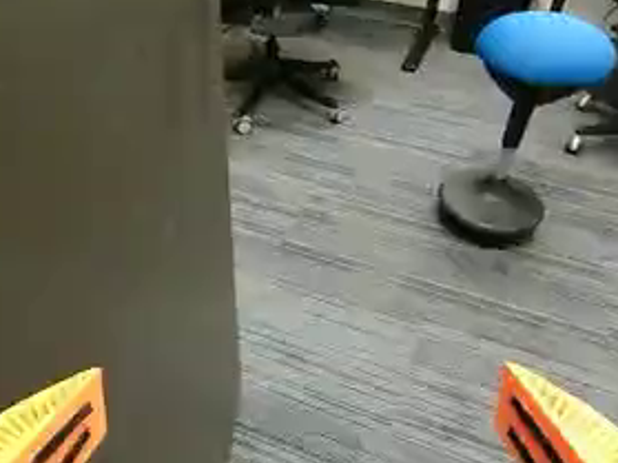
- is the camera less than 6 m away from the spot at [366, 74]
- Yes
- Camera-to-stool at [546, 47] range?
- 1.28 m
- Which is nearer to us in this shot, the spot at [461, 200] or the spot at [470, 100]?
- The spot at [461, 200]
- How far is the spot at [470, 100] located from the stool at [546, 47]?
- 1.06 m
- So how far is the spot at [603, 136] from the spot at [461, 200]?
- 0.83 m
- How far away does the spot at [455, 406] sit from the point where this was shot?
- 1.21 m
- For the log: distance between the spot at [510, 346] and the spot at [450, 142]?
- 0.96 m
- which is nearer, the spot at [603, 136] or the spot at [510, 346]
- The spot at [510, 346]
